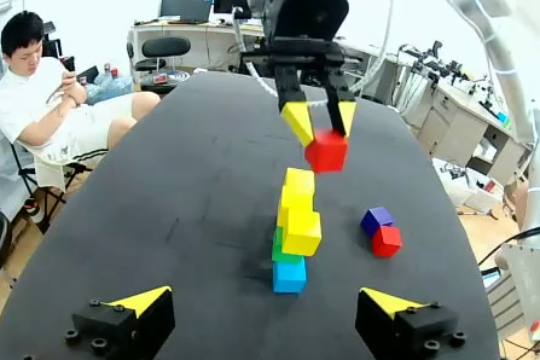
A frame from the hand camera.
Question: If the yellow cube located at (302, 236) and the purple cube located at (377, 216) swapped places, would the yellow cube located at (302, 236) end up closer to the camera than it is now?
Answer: No.

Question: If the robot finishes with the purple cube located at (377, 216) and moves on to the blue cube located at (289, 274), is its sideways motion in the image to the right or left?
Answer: Left.

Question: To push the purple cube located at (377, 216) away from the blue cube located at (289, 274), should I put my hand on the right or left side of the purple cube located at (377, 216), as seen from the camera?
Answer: Left.

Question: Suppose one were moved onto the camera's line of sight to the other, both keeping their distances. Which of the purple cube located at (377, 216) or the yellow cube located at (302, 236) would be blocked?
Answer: The purple cube.

